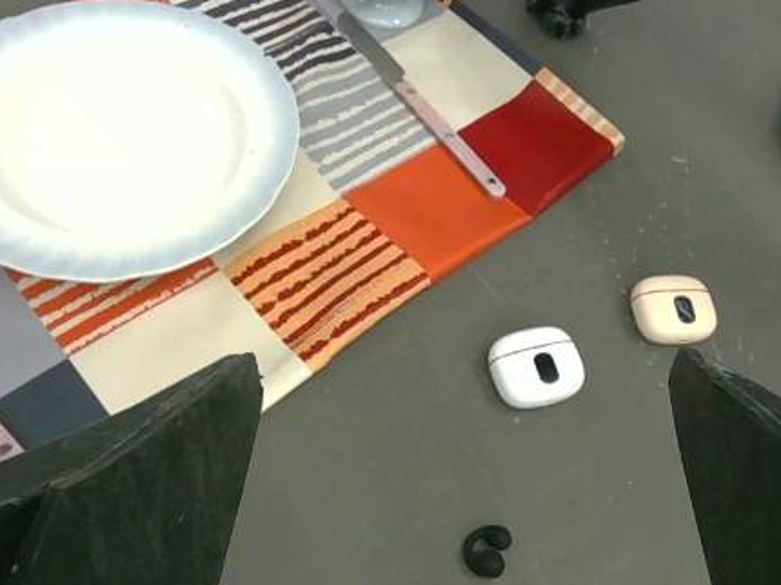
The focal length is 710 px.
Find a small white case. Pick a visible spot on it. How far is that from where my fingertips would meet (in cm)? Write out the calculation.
Where the fingertips would meet: pixel (462, 370), depth ≈ 14.9 cm
Small white case: pixel (534, 364), depth ≈ 40.2 cm
Ahead = object depth − fingertip depth = 40.2 − 14.9 = 25.3 cm
Right of the fingertips ≈ 4.3 cm
Down from the fingertips ≈ 2.9 cm
Straight-line distance = √(ahead² + right² + down²) = √(25.3² + 4.3² + 2.9²) = 25.8 cm
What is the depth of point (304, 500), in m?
0.361
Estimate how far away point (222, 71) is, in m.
0.449
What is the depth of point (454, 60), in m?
0.538
